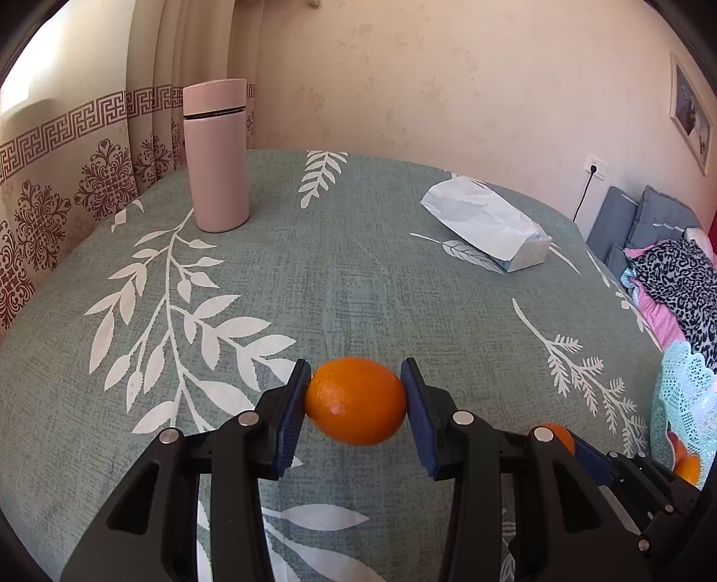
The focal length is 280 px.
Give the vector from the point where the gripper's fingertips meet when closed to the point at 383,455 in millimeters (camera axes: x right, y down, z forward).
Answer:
(15, 52, 1)

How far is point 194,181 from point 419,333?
0.26 metres

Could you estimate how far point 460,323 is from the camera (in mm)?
211

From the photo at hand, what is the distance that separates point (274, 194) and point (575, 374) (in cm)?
39.3

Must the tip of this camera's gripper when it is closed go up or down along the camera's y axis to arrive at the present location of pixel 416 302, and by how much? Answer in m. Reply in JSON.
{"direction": "up", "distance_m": 0.029}

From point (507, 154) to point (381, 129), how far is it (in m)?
0.53

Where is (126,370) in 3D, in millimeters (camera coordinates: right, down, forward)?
(-155, 51, 134)

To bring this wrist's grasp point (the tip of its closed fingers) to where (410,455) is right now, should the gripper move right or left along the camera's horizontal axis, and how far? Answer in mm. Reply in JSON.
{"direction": "right", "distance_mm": 31}

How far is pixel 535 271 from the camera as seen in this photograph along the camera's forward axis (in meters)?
0.29

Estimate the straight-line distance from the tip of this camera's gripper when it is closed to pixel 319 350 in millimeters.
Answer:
52

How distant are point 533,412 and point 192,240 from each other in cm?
33.7

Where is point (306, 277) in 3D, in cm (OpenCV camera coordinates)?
(-4.0, -1.5, 22.5)

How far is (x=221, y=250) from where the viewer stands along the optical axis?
0.24 metres

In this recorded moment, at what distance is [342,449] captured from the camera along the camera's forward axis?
0.13m

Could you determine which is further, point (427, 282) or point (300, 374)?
point (427, 282)

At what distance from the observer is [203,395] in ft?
0.46

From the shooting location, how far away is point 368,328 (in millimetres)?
197

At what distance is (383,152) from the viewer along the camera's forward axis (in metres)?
0.91

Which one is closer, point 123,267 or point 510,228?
point 123,267

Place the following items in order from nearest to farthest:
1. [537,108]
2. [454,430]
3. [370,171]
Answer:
1. [454,430]
2. [370,171]
3. [537,108]

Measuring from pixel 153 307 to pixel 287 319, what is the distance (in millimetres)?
112

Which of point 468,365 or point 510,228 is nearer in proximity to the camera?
point 468,365

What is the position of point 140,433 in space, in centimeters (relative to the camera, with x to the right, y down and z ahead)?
(-12.6, 8.1, 10.9)

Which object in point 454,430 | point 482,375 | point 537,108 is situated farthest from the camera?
point 537,108

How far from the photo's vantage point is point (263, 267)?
0.23m

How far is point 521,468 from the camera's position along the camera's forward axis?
0.198ft

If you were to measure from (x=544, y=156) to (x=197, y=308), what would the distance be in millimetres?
1314
